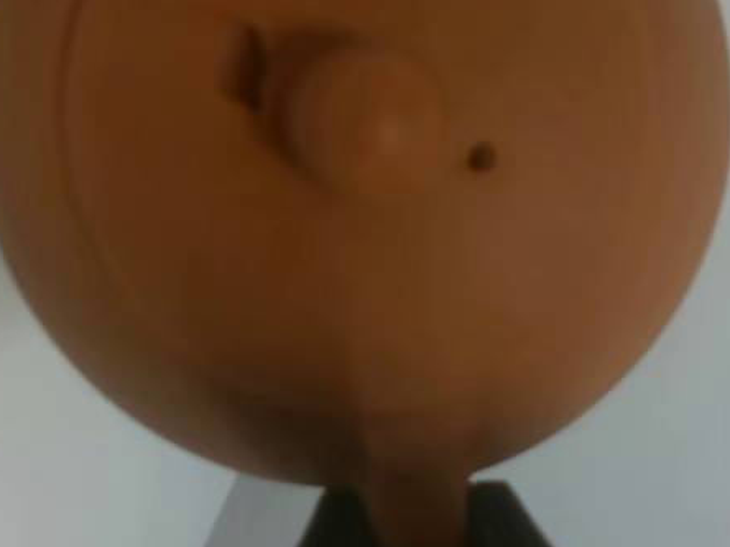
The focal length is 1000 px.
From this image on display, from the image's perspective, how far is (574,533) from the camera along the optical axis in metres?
0.40

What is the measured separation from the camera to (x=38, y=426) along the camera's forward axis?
0.878 feet

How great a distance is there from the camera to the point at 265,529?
0.47 metres

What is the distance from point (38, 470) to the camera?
279mm

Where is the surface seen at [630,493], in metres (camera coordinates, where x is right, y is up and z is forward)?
(0.104, -0.086, 0.393)

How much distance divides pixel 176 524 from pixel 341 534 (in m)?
0.32

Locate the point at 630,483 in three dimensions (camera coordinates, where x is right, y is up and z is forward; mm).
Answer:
(104, -82, 392)

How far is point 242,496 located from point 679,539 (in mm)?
191

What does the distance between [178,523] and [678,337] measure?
0.680 ft

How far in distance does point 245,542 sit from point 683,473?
0.20 m

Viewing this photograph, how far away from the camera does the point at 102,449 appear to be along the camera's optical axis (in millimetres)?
309

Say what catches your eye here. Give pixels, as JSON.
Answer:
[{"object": "teapot", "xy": [357, 174]}]

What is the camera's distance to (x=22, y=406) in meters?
0.26

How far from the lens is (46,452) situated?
0.28 meters

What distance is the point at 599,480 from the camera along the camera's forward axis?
394 mm
